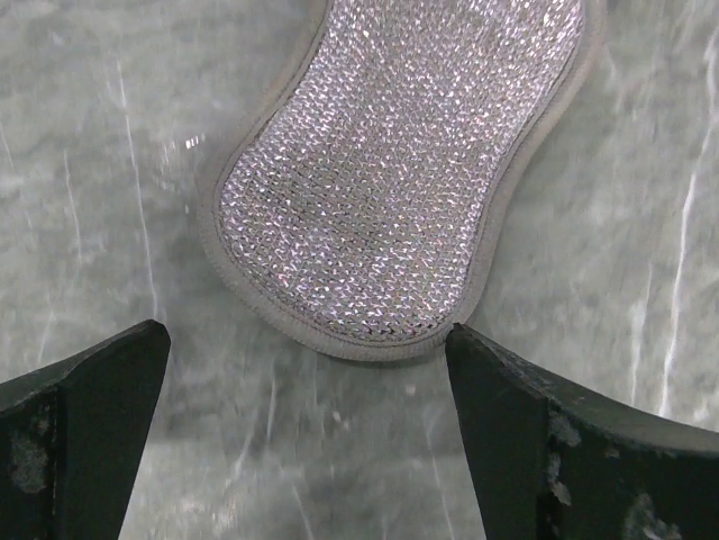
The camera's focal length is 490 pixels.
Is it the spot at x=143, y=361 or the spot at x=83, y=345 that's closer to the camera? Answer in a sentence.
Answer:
Between the spot at x=143, y=361 and the spot at x=83, y=345, the lens is nearest to the spot at x=143, y=361.
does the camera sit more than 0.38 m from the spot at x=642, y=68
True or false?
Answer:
False.
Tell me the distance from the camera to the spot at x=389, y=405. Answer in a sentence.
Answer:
The estimated depth of the spot at x=389, y=405 from the camera is 0.165 m.
